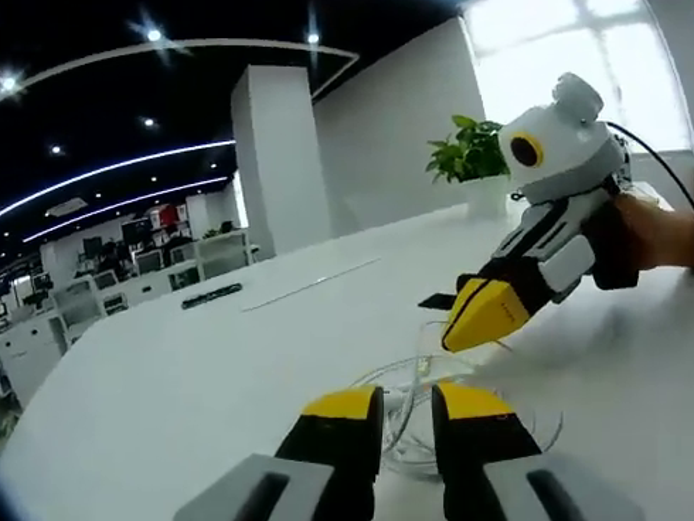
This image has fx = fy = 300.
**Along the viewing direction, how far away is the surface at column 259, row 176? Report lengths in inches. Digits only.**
98.7

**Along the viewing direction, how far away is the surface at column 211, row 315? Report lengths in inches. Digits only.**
17.7

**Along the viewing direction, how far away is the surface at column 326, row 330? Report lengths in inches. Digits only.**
11.8

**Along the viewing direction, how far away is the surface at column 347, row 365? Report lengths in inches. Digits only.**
8.6

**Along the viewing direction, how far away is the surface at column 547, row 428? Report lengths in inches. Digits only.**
4.0

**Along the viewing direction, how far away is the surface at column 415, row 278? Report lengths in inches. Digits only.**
16.2

